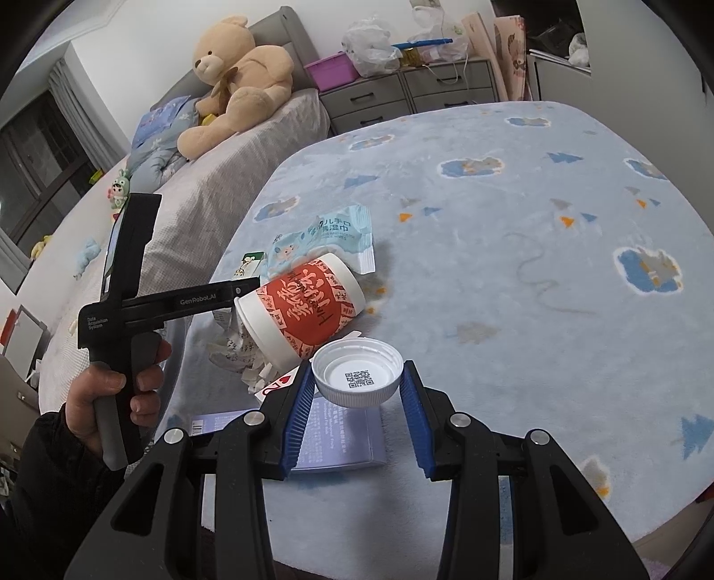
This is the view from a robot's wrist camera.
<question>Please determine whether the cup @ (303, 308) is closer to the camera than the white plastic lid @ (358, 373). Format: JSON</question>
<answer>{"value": false}</answer>
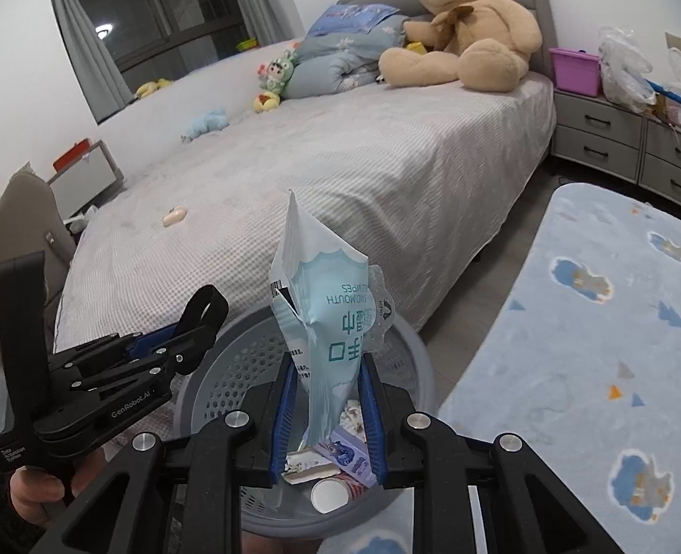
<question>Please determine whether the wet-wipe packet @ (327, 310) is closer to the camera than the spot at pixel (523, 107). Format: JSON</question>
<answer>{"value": true}</answer>
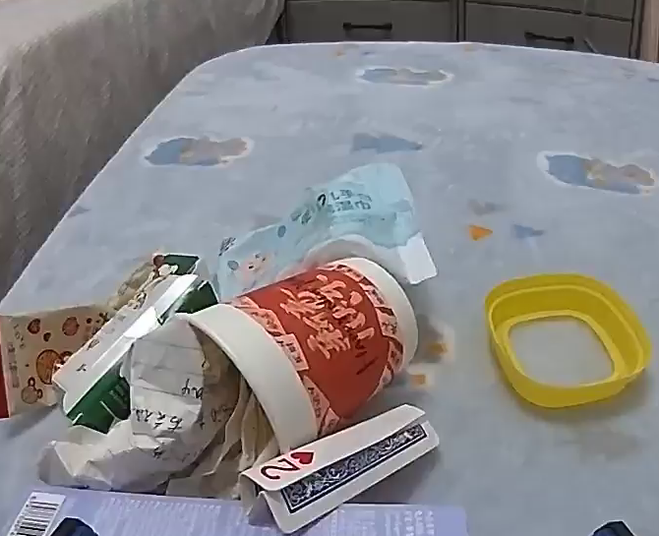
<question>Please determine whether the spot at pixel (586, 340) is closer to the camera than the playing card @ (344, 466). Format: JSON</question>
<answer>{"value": false}</answer>
